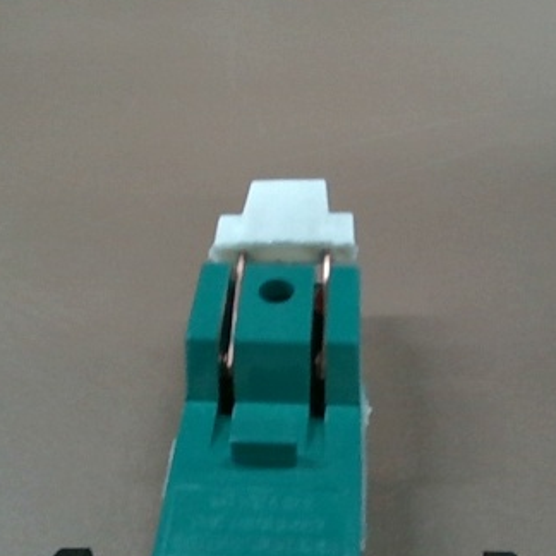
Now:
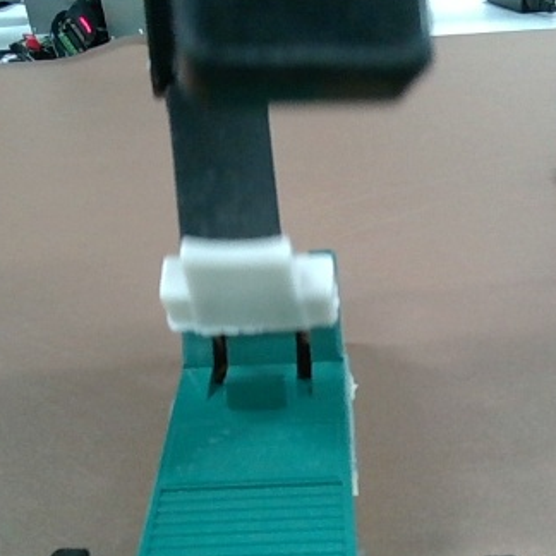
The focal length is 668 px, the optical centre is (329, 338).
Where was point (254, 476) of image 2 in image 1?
[257, 555]
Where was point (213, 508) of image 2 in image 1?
out of view
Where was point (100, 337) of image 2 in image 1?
[102, 305]
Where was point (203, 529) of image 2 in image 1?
out of view
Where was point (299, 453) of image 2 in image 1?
[305, 530]
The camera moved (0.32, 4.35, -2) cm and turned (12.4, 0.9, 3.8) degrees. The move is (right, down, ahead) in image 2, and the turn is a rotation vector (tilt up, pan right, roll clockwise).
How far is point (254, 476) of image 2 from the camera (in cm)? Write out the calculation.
Match in image 1: (257, 555)
Lens distortion: small
Without the rotation = (257, 555) rotated by (-12.4, -0.9, -3.8) degrees = (260, 736)
Shift in y = 736 - 476 = 260 px
Pixels from centre = 736 - 338 = 398 px
Depth = (focal length × move down - pixels from centre × move ahead) / shift = (668 × 4.35 - 398 × (-2)) / 260 = (2905.8 - (-796)) / 260 = 3701.8 / 260 = 14.2 cm
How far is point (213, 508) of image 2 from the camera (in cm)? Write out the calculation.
Match in image 1: out of view, so can't triangulate
Depth by eye ≈ 13.5 cm
